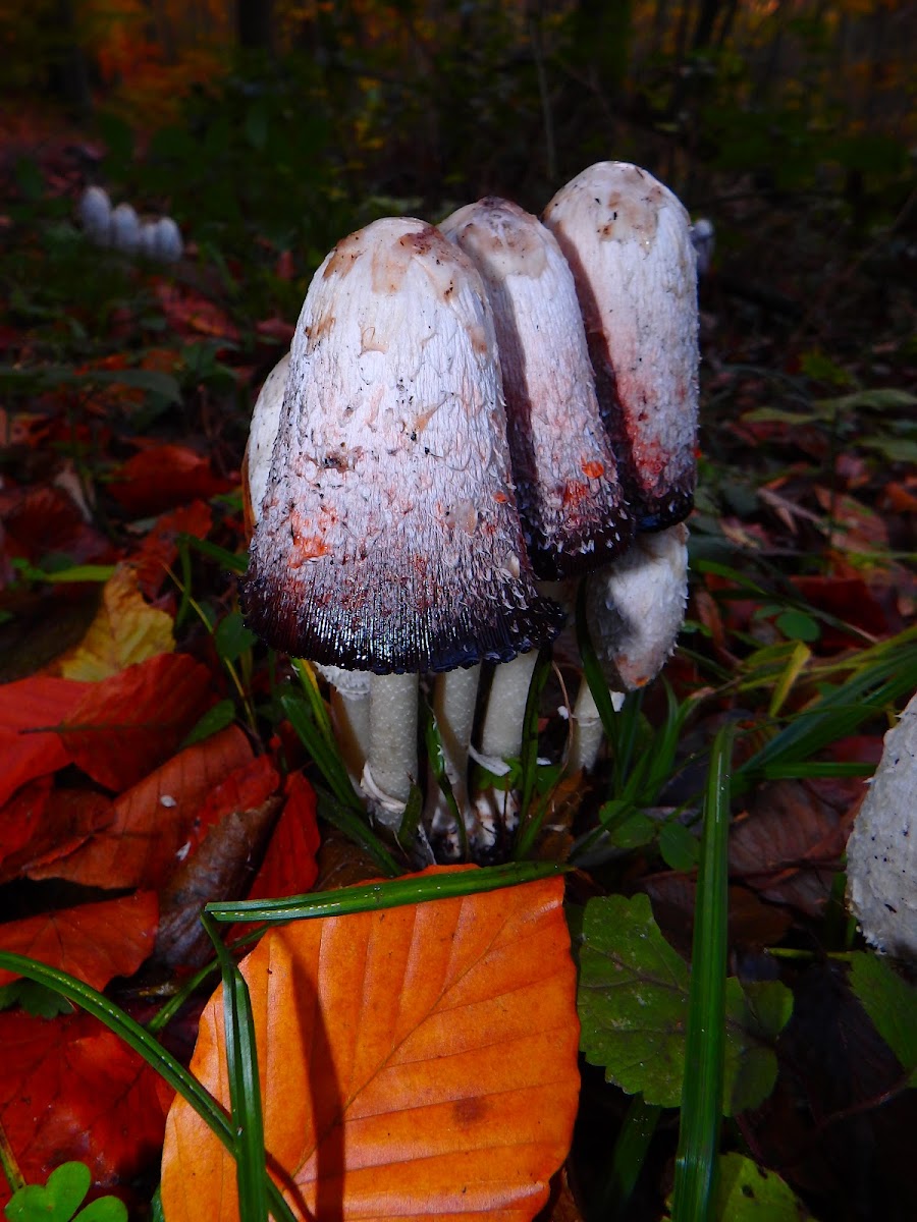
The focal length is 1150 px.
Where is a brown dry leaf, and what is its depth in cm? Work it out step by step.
Pixel: (154, 819)
Opposite edges: (84, 882), (245, 735)
Size in pixels = √((245 - 84)² + (882 - 735)²) = 218 px
Physical size ≈ 5.2 cm
Distance = focal length · physical size / size in pixels = 1150 · 5.2 / 218 = 27.4 cm
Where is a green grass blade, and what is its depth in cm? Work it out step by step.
Pixel: (386, 893)
Opposite edges: (206, 910), (564, 869)
Size in pixels = √((564 - 206)² + (910 - 869)²) = 360 px
Physical size ≈ 6.8 cm
Distance = focal length · physical size / size in pixels = 1150 · 6.8 / 360 = 21.7 cm
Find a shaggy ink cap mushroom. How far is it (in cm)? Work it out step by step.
Pixel: (392, 470)
Opposite edges: (389, 221), (396, 672)
Size in pixels = √((396 - 389)² + (672 - 221)²) = 451 px
Physical size ≈ 7.9 cm
Distance = focal length · physical size / size in pixels = 1150 · 7.9 / 451 = 20.1 cm
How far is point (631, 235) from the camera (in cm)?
22.7
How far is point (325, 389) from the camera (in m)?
0.202
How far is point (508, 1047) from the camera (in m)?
0.204
